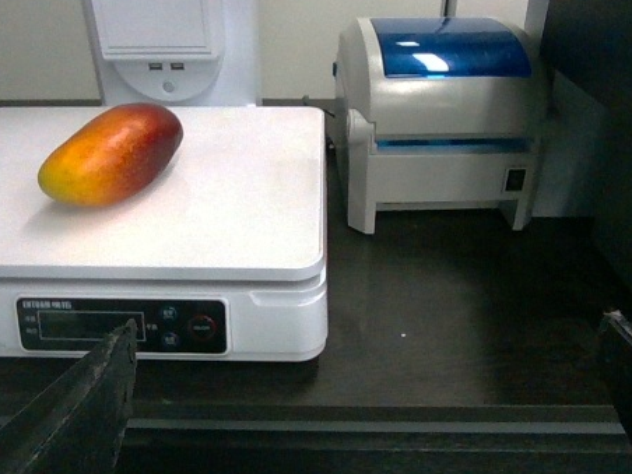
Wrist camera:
need to line the fingers up with the mango, which way, left or right?
Left.

How far to go forward till I'm level with the mango?
27.3 cm.

